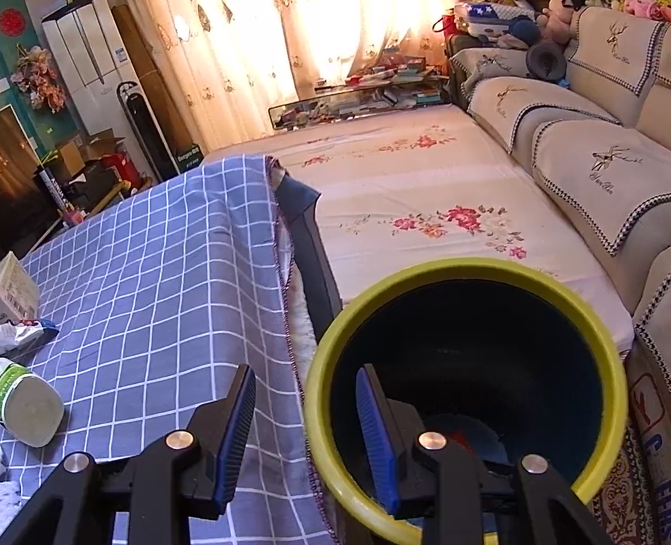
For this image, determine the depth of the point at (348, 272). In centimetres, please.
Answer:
104.7
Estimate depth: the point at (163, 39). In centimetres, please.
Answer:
206.4
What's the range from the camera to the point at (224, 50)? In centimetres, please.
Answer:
218.1
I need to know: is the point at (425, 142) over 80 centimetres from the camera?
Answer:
Yes.
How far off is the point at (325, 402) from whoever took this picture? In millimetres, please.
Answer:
223
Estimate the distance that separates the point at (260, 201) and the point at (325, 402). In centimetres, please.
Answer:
23.6
